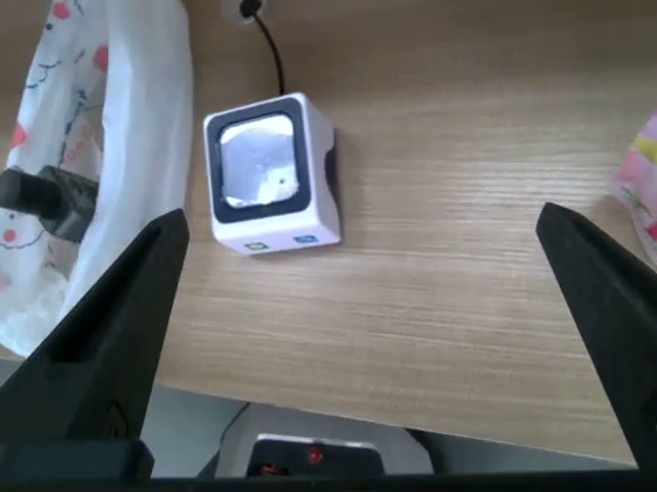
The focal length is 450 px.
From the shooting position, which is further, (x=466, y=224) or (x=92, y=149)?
(x=92, y=149)

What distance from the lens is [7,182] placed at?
0.35 metres

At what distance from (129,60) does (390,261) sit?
291 millimetres

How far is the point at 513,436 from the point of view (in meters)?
0.32

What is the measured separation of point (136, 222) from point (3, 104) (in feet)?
1.03

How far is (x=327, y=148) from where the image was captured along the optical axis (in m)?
0.38

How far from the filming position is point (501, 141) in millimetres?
356

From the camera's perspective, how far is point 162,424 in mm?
1205

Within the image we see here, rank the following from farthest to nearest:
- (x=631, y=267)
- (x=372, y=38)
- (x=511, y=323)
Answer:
(x=372, y=38), (x=511, y=323), (x=631, y=267)

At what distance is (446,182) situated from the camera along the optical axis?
362mm

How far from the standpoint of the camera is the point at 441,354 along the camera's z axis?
1.112 feet

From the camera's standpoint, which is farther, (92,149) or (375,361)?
(92,149)

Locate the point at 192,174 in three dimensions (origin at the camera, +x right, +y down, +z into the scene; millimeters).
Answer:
(-136, -72, 444)

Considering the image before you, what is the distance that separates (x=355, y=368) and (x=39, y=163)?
1.190 feet

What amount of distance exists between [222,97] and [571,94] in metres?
0.32

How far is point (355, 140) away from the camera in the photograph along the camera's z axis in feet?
1.29

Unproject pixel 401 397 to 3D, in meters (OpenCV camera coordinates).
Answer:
(0.056, 0.116, 0.341)

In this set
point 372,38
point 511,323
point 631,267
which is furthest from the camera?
point 372,38

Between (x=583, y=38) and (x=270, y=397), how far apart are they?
38.4cm

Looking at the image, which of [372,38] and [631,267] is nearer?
[631,267]

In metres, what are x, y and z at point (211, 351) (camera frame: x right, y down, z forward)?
(-0.104, 0.094, 0.394)

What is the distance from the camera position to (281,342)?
377mm

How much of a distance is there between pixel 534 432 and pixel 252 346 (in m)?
0.23
